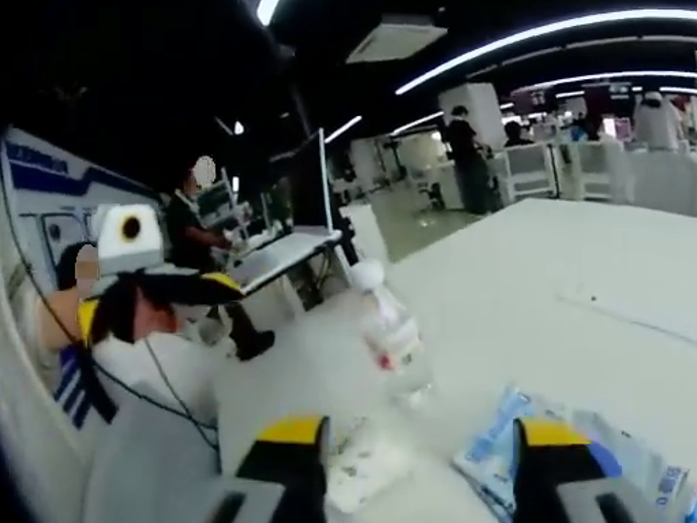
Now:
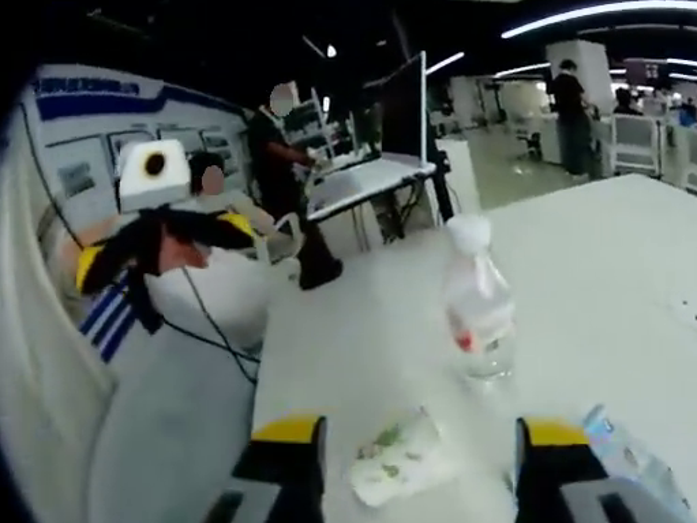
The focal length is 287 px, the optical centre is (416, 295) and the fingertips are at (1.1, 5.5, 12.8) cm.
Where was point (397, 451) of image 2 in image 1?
[351, 453]
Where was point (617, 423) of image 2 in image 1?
[533, 395]
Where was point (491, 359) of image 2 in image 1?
[411, 374]
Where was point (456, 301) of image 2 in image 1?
[368, 329]
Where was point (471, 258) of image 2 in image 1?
[374, 293]
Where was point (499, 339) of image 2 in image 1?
[412, 353]
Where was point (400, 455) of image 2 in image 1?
[354, 456]
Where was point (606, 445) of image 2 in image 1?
[526, 412]
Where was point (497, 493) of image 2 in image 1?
[448, 475]
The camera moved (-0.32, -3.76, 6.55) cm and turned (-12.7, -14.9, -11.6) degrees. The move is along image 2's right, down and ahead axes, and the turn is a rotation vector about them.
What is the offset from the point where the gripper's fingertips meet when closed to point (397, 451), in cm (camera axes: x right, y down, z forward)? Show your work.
Same point in image 1: (351, 453)
Lens distortion: large, but it mostly cancels out here
Corrected for the turn = (351, 453) rotated by (12.7, 14.9, 11.6) degrees = (408, 368)
Parallax in y = 368 − 451 = -83 px
Pixels from centre = 368 − 295 = 73 px
Depth = (focal length × move down − pixels from centre × move ahead) ÷ parallax = (287 × (-3.76) − 73 × 6.55) ÷ (-83) = (-1079.12 − 478.15) ÷ (-83) = -1557.27 ÷ (-83) = 18.8 cm
Right of the camera ≈ -1.4 cm
Down from the camera ≈ 11.4 cm
Offset = (right, down, depth) − fingertips = (-1.4, 11.4, 18.8) − (1.1, 5.5, 12.8) = (-2.5, 5.9, 6.0) cm
If I closed now, would that point be between the fingertips? no
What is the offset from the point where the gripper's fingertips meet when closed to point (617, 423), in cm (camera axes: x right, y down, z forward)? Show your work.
Same point in image 1: (533, 395)
Lens distortion: too large to triangulate
Depth ≈ 19.4 cm
Right of the camera ≈ 18.3 cm
Down from the camera ≈ 11.7 cm
Offset = (right, down, depth) − fingertips = (18.3, 11.7, 19.4) − (1.1, 5.5, 12.8) = (17.2, 6.2, 6.6) cm
If I closed now, would that point be between the fingertips? no
